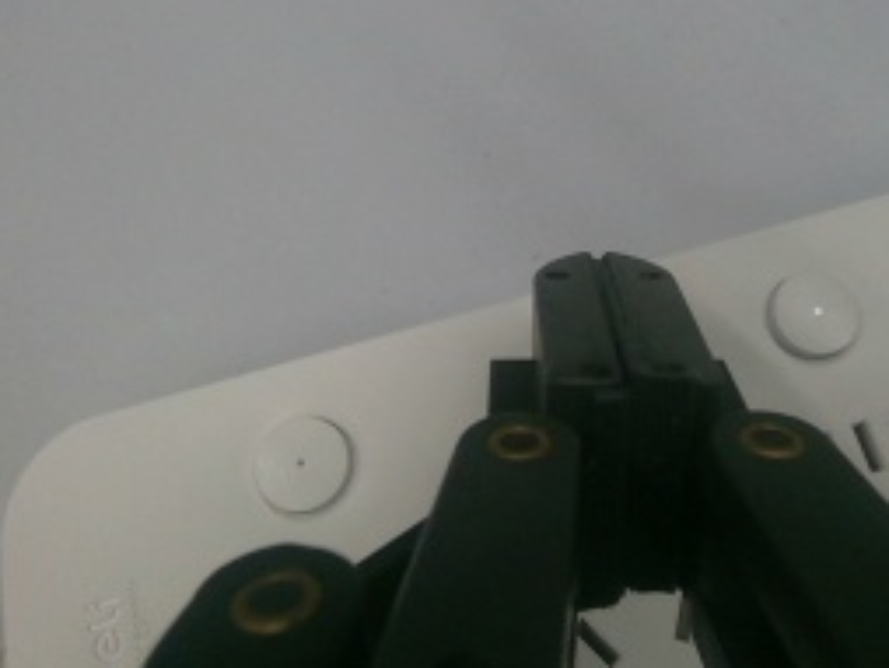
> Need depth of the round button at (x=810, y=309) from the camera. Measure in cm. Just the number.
12.3
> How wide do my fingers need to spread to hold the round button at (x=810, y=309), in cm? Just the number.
1.4
